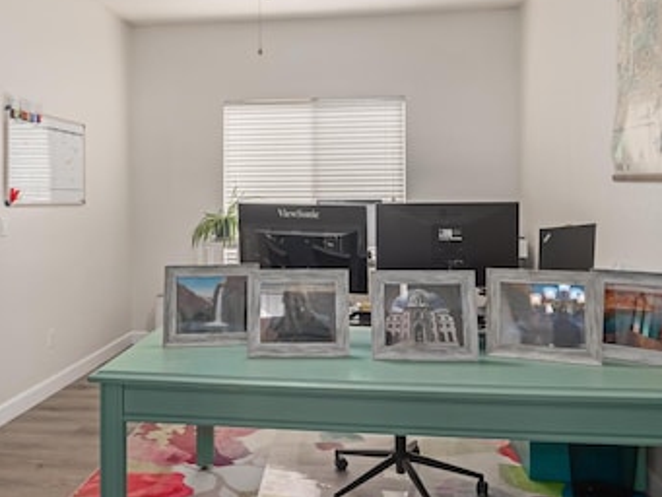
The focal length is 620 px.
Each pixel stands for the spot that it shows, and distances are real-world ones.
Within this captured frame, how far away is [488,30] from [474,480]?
3422 mm

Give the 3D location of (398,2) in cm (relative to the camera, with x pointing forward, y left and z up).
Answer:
(458, -51, 185)

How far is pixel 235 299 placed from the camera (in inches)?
77.9

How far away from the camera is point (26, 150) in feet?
11.6

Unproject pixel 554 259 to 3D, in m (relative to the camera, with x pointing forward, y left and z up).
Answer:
(2.50, -0.86, -0.03)

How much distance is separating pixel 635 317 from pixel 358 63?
3599 millimetres

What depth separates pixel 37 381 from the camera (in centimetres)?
380

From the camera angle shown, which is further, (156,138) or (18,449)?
(156,138)

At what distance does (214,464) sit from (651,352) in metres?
1.98

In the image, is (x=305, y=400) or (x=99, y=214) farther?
(x=99, y=214)

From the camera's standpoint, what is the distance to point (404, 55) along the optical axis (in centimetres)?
492

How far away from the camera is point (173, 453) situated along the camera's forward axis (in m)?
3.11

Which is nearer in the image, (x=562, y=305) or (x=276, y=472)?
(x=562, y=305)

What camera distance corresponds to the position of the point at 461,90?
4.91 metres

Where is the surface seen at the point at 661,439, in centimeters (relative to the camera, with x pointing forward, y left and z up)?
(164, -81, -46)

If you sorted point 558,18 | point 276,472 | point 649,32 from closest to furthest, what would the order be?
point 649,32, point 276,472, point 558,18

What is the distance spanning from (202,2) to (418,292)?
3422mm

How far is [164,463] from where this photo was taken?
9.82ft

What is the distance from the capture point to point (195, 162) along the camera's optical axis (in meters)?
5.11

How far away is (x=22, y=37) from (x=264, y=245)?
2280mm

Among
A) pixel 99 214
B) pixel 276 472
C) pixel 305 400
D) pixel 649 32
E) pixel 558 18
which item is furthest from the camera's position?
pixel 99 214

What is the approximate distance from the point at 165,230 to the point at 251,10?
192cm

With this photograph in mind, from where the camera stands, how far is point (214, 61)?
5.03 meters
